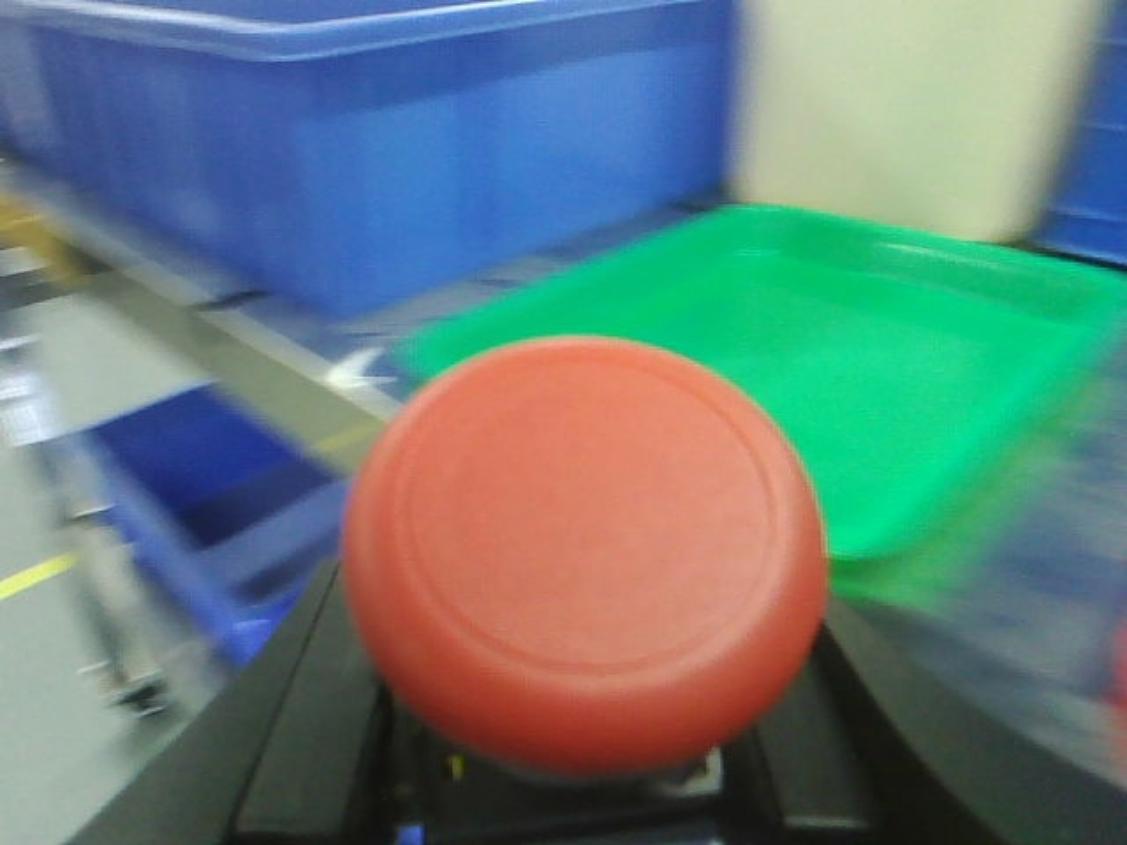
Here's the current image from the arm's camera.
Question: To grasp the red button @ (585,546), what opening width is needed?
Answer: 0.042 meters.

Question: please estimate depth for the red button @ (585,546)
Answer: 0.073 meters.

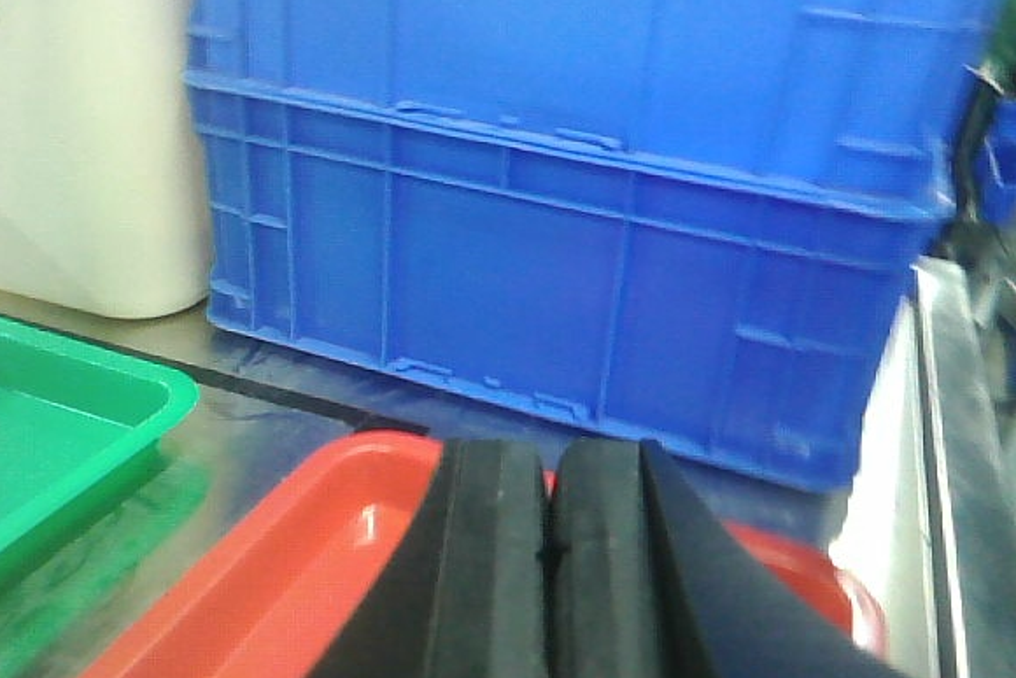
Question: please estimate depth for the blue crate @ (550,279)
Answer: 0.472 meters.

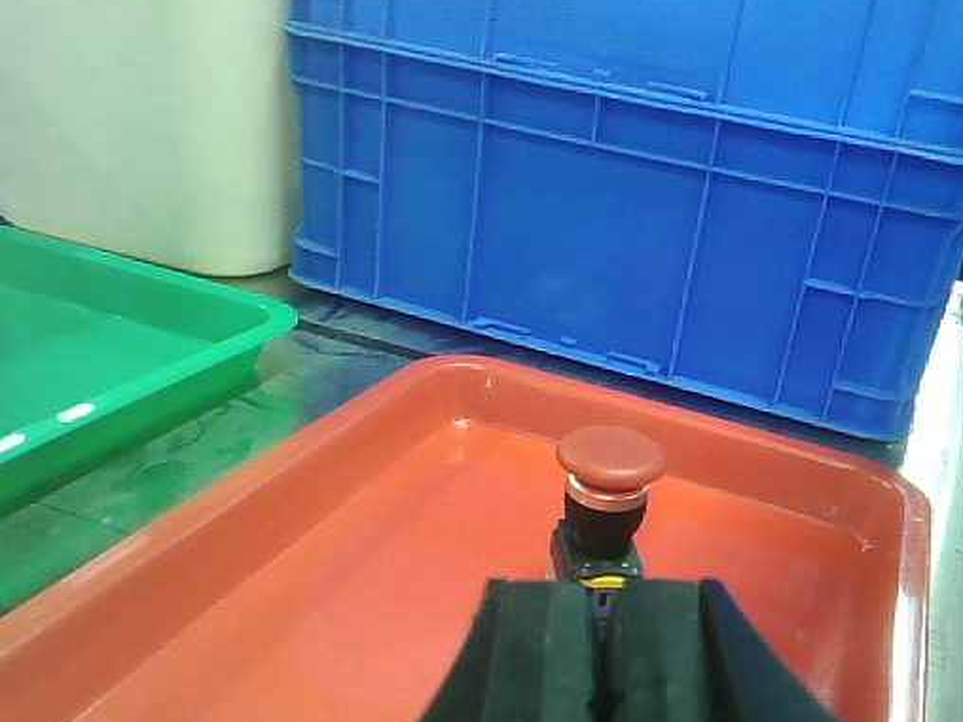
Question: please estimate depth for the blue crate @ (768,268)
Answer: 0.519 meters.

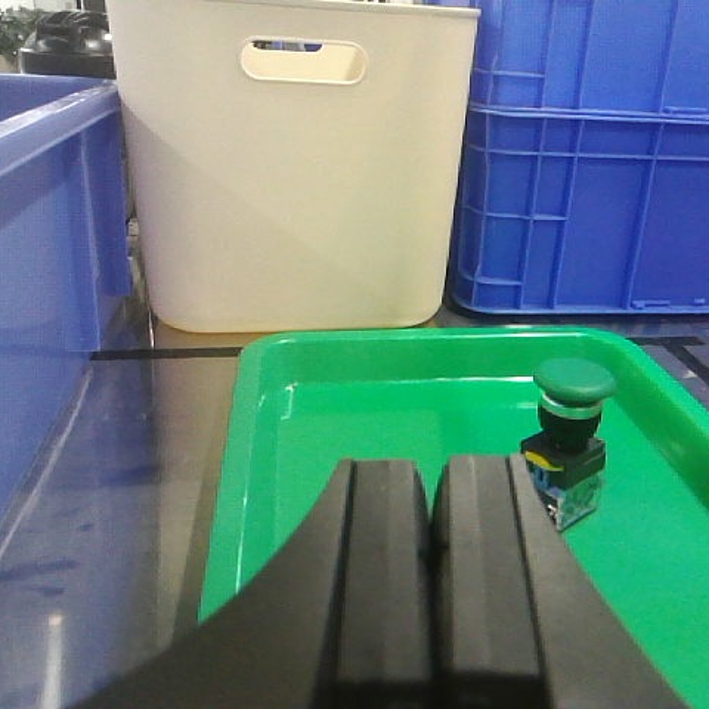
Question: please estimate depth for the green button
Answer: 0.322 meters.

